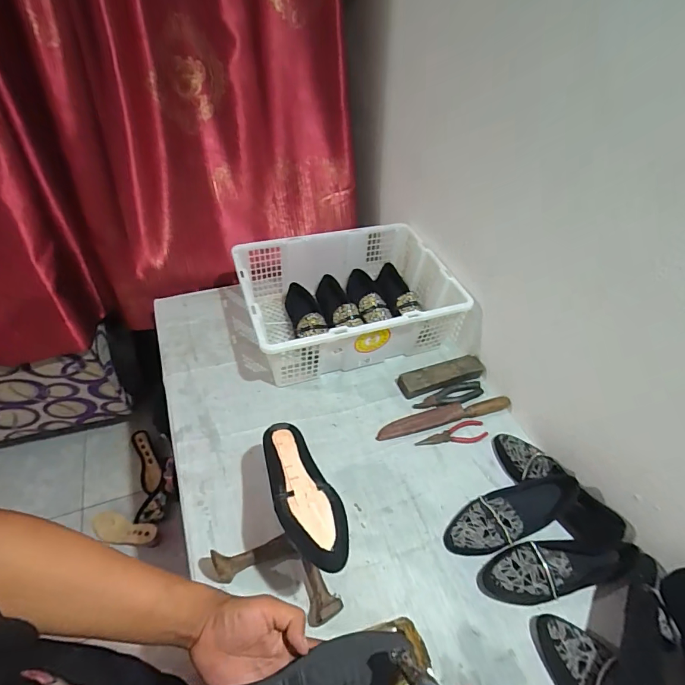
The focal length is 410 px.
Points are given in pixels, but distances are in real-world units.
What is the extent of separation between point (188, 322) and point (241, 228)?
31.8cm

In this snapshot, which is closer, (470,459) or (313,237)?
(470,459)

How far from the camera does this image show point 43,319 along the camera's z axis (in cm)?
99.8

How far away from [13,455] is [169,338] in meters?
1.063

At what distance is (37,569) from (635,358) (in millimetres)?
804

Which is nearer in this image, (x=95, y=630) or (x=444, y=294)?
(x=95, y=630)

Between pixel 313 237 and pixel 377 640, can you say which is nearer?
pixel 377 640

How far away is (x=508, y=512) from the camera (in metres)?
0.667

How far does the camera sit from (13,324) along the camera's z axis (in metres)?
0.983

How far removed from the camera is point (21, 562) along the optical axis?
34.7cm

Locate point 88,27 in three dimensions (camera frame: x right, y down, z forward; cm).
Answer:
(-50.5, -62.7, 80.7)

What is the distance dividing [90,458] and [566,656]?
1582 mm

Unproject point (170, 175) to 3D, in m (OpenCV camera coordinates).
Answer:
(-0.429, -0.418, 1.016)

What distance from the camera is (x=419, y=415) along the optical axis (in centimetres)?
85.8

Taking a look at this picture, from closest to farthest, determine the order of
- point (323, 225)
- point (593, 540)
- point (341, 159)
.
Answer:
point (593, 540) < point (341, 159) < point (323, 225)

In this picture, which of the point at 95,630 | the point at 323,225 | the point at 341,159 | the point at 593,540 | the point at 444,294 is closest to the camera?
the point at 95,630

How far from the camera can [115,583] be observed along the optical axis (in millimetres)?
379

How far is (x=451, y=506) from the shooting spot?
739mm

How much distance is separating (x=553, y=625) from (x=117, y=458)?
1.475m

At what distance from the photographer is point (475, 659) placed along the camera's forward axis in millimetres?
592

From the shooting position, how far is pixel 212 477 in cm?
74.2

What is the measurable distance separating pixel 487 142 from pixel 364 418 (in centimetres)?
66.1

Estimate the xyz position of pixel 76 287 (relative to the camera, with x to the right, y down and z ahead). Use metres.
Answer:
(-0.713, -0.147, 1.087)
